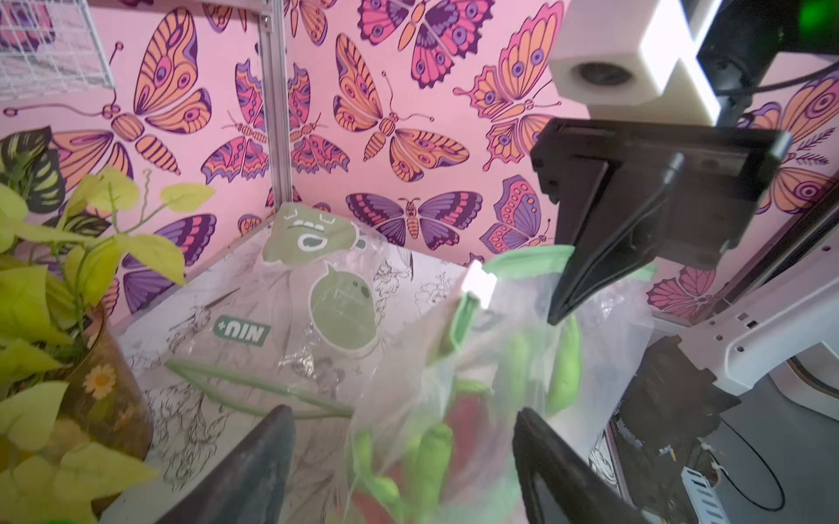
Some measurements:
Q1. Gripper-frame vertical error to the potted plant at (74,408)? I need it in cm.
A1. 12.3 cm down

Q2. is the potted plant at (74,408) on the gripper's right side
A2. nope

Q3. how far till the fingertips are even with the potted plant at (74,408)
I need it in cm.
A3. 9.8 cm

